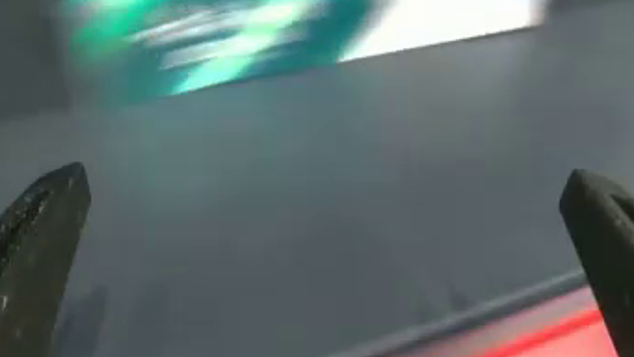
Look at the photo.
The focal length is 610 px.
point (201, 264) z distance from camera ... 21.4 centimetres
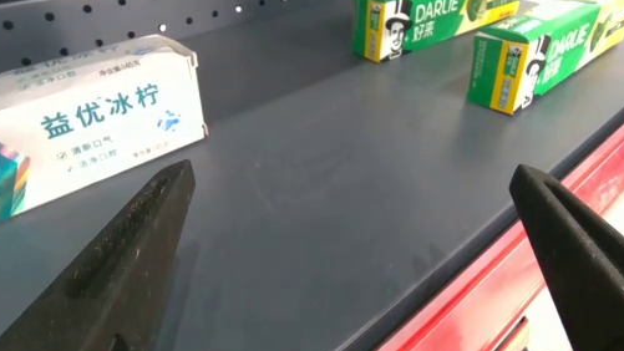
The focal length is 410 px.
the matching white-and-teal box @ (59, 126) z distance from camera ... 20.0 centimetres
